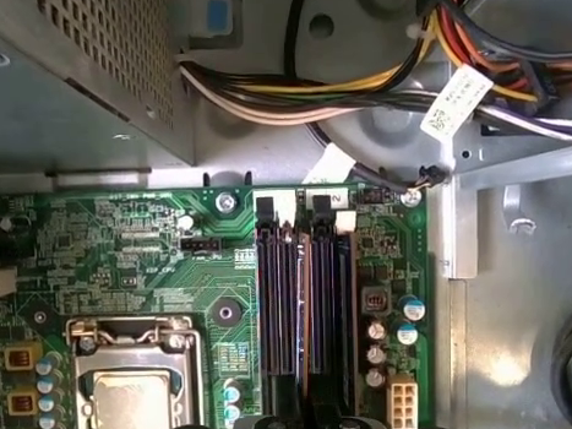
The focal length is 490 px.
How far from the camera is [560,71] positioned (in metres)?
0.188

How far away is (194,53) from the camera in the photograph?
0.198 m

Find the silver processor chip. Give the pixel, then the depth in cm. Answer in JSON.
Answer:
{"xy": [132, 408], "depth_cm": 18.3}

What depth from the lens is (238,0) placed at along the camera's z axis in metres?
0.200

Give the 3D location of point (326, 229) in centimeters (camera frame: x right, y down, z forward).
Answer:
(1.5, 0.6, 17.8)

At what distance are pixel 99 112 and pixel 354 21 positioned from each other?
0.451 ft

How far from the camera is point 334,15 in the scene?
202 mm

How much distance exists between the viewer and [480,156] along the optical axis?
0.198 meters

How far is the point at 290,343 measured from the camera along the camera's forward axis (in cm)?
18.3

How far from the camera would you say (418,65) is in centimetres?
19.7

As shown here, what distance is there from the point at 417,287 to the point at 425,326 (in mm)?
16

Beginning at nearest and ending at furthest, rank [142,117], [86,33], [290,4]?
[86,33]
[142,117]
[290,4]

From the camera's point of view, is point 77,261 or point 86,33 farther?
point 77,261

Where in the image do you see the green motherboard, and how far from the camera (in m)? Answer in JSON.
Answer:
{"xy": [118, 239], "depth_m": 0.189}

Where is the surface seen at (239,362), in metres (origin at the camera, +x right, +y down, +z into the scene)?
(-0.019, 0.059, 0.190)

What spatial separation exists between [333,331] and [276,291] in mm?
26

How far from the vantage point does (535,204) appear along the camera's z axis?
0.211 metres

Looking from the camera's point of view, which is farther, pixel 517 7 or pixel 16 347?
pixel 16 347

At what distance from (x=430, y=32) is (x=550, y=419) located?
0.556 ft
